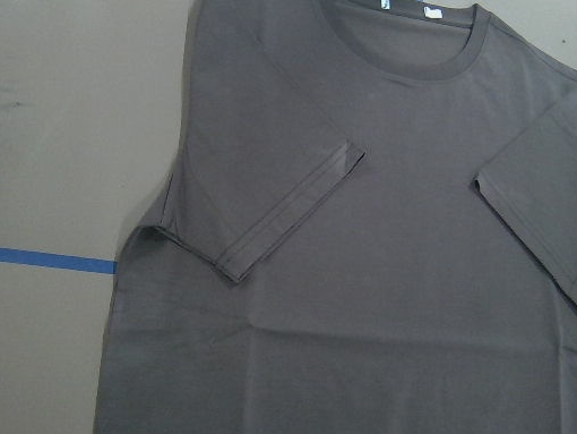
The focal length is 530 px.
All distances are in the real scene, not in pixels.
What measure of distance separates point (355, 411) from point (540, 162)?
0.32 m

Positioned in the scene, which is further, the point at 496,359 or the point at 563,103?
the point at 563,103

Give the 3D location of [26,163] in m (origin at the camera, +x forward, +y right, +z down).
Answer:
(0.405, -0.201, -0.041)

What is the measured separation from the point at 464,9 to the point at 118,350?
492 mm

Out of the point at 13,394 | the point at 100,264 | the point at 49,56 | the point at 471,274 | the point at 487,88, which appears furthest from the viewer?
the point at 487,88

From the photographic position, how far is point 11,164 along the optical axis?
40.2cm

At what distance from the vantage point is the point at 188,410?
37.9 centimetres

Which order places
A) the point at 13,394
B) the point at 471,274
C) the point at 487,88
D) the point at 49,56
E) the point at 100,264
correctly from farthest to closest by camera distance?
the point at 487,88, the point at 471,274, the point at 49,56, the point at 100,264, the point at 13,394

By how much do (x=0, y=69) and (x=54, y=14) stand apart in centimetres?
6.9

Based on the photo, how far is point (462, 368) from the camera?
17.47 inches

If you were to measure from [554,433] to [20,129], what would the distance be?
50.6cm

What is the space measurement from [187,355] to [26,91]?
0.24 m

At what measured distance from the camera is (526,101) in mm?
560

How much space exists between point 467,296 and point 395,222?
0.09 meters

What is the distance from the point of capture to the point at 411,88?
52.5 cm

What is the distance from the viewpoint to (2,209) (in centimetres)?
39.0

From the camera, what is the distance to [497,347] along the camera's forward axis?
0.46m

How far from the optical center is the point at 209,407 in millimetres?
383

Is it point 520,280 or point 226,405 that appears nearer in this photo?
point 226,405

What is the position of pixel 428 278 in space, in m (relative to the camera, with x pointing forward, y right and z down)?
(0.463, 0.123, 0.054)

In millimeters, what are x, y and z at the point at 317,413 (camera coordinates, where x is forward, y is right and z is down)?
(401, 22, 150)

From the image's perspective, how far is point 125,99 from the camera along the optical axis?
0.44 m

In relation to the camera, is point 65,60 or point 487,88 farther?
point 487,88
